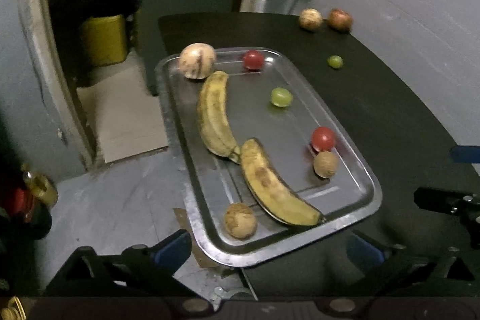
* **object width the small brown fruit:** 2.9 cm
* **closer one (the small brown fruit, the metal tray):** The small brown fruit
